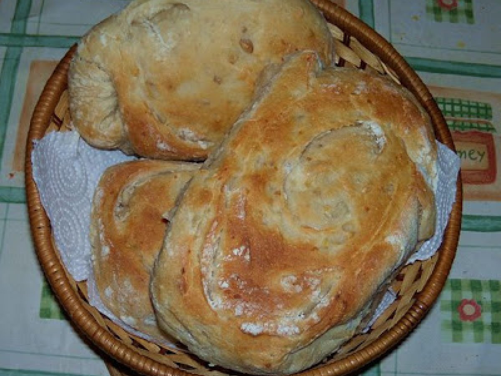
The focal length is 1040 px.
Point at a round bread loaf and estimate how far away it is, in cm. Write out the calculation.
Location: (132, 233)
Opposite edges: (120, 318), (144, 160)
Apparent size = sqrt((144 - 120)^2 + (318 - 160)^2) = 160 px
True size: about 11.5 cm
Distance from the camera = focal length * true size / apparent size = 1040 * 11.5 / 160 = 74.8 cm
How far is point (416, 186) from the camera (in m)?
0.699
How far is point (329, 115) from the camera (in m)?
0.692
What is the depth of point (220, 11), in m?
0.723
